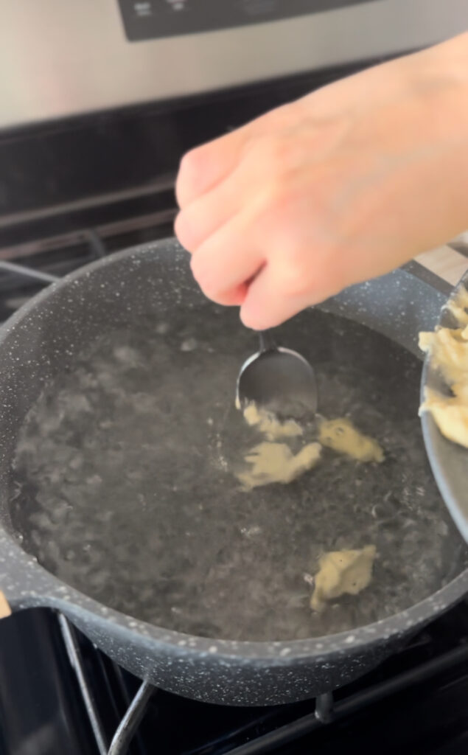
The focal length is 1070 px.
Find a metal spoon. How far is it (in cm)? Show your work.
Location: (278, 381)
Edge pixels: (248, 357), (315, 411)
Size in the image = sqrt((315 - 248)^2 + (411 - 357)^2) = 86 px
Real size: about 4.1 cm
Depth = focal length * real size / size in the image = 1070 * 4.1 / 86 = 51.0 cm
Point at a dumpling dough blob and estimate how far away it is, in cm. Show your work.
Location: (277, 464)
Edge pixels: (237, 474), (320, 452)
Size in the image = sqrt((320 - 237)^2 + (474 - 452)^2) = 86 px
Real size: about 3.9 cm
Depth = focal length * real size / size in the image = 1070 * 3.9 / 86 = 48.5 cm
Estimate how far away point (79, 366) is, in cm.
53.6
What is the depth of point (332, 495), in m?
0.481
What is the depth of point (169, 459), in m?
0.496
